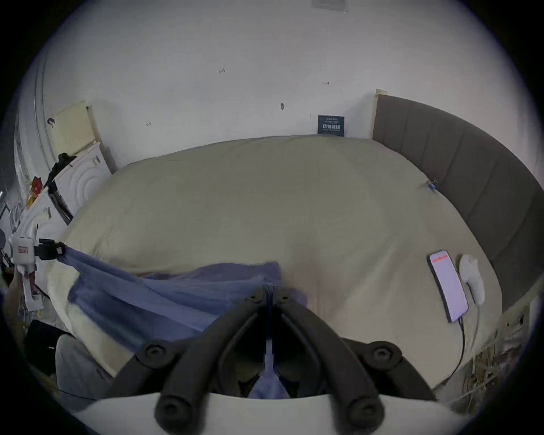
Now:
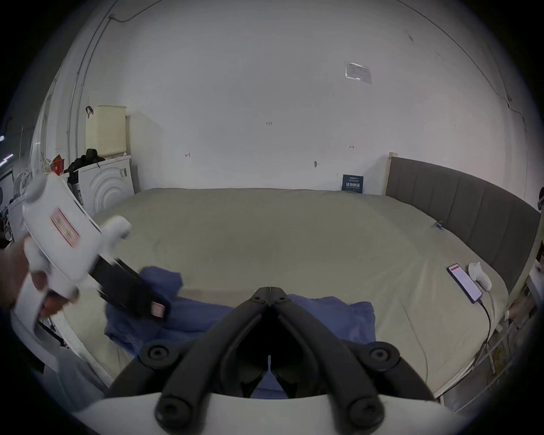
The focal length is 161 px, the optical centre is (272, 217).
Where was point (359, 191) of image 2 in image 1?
[340, 134]
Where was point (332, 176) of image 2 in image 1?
[305, 117]
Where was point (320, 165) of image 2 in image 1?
[289, 108]
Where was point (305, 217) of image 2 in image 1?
[250, 174]
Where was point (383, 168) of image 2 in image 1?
[369, 108]
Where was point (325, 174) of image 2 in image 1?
[296, 116]
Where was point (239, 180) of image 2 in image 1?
[203, 136]
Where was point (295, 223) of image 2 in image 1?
[234, 183]
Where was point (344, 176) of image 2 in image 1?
[320, 117]
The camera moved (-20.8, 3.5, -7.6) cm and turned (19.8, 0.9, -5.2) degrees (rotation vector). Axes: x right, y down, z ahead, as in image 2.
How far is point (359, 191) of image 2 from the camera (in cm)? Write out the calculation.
In image 1: (340, 134)
Lens distortion: too large to triangulate
Estimated depth ≈ 112.6 cm
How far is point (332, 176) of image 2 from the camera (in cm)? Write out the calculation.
In image 1: (305, 117)
Lens distortion: too large to triangulate
Estimated depth ≈ 110.2 cm
